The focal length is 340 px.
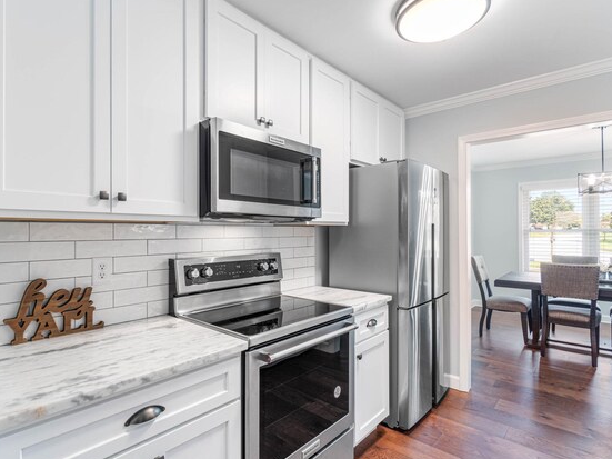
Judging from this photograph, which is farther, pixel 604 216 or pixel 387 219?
pixel 604 216

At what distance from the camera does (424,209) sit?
239 cm

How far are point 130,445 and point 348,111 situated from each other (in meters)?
2.14

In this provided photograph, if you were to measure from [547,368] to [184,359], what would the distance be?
3606 mm

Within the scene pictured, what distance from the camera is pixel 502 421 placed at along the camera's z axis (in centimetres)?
237

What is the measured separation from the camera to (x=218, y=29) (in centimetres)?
155

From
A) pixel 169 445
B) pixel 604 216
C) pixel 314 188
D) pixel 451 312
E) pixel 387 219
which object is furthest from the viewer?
pixel 604 216

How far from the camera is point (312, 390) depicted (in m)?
1.60

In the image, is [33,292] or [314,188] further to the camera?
[314,188]

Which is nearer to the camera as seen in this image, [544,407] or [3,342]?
[3,342]

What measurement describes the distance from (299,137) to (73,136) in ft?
3.70

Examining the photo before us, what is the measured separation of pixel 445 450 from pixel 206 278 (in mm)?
1746

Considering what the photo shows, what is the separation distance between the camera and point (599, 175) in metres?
3.87

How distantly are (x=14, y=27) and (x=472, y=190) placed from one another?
243 inches

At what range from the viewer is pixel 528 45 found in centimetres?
201

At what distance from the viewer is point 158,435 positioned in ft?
3.43

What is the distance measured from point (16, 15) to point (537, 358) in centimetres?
458

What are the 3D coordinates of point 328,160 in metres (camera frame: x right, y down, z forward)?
(0.14, -0.44, 2.17)

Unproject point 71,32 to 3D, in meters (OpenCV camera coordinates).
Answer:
(-0.78, -0.65, 1.12)

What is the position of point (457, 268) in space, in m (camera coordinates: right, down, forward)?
(1.23, 0.32, 2.81)

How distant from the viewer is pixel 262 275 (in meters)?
2.07

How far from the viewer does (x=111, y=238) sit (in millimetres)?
1499

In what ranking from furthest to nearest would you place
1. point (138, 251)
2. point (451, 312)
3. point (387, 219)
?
point (451, 312)
point (387, 219)
point (138, 251)
